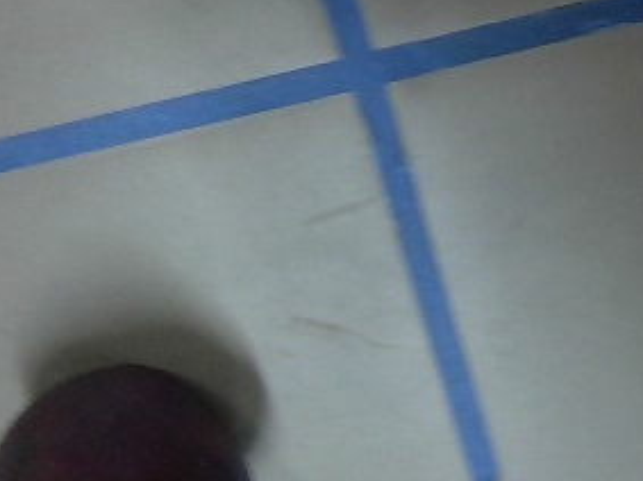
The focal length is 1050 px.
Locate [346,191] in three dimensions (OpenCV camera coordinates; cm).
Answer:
(0.8, -1.5, 31.7)

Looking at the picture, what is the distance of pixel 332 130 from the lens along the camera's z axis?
0.310 m

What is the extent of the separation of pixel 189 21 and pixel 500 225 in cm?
10.9

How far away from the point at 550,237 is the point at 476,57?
0.201 feet

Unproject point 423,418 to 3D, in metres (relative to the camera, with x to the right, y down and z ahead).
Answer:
(0.034, 0.058, 0.347)

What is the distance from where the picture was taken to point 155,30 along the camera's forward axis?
0.303m

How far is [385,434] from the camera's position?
0.350 meters

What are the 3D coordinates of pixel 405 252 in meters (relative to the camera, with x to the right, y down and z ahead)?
(0.026, 0.004, 0.324)

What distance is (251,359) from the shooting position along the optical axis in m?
0.343

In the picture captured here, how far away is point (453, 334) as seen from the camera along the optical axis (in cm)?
33.4

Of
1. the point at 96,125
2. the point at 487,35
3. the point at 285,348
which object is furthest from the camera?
the point at 285,348

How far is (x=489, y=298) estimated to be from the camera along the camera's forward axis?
328 mm

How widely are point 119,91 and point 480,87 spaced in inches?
4.08

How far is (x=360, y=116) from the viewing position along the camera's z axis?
1.010 ft

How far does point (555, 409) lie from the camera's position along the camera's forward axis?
1.121ft

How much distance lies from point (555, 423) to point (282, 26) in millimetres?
156

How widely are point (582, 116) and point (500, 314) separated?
0.226 ft

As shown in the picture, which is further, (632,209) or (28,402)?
(28,402)

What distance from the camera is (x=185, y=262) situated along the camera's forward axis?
1.084 feet

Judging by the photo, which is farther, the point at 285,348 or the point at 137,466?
the point at 285,348

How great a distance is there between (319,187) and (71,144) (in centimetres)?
7.2

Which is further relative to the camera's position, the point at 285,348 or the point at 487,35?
the point at 285,348

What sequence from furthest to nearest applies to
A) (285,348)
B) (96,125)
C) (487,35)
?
(285,348), (96,125), (487,35)
